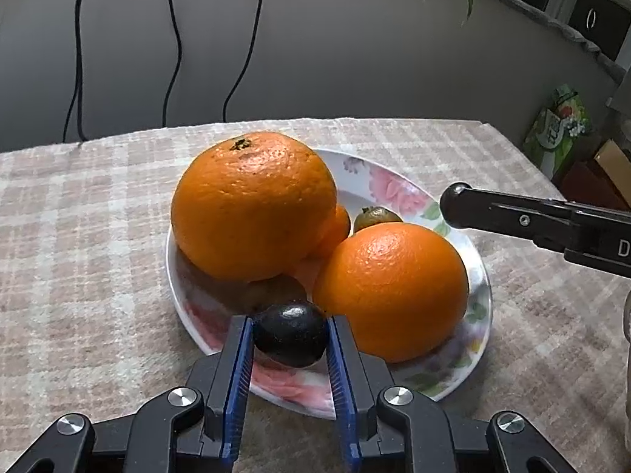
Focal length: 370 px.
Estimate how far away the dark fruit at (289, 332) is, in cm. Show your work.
Physical size ≈ 2.1 cm
Edges: (286, 303), (294, 367)
Size in pixels = √((294 − 286)² + (367 − 303)²) = 64 px
Distance from the camera = focal length × physical size / size in pixels = 370 × 2.1 / 64 = 12.1 cm
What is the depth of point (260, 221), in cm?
14.2
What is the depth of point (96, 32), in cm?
32.7
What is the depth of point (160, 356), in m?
0.17
